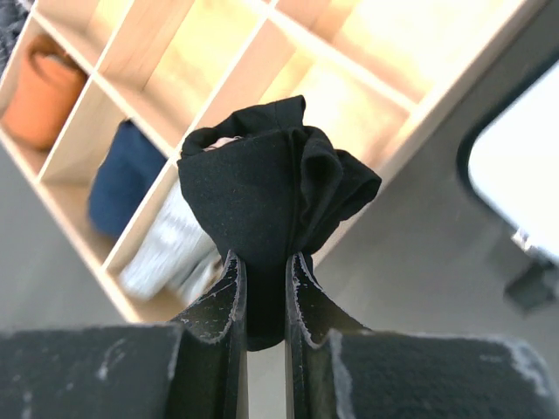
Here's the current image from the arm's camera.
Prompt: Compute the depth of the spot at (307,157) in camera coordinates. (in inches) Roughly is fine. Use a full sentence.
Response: The z-distance from the camera to the spot at (307,157) is 5 in.

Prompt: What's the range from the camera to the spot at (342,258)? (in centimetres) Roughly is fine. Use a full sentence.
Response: Relative to the camera, the spot at (342,258) sits at a depth of 23 cm.

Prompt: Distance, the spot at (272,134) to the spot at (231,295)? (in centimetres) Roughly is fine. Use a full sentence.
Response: The distance separating the spot at (272,134) and the spot at (231,295) is roughly 6 cm.

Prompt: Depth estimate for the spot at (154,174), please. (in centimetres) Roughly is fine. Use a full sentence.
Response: From the viewpoint of this photo, the spot at (154,174) is 26 cm away.

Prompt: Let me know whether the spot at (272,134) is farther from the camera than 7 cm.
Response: yes

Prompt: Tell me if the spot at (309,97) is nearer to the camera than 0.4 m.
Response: yes

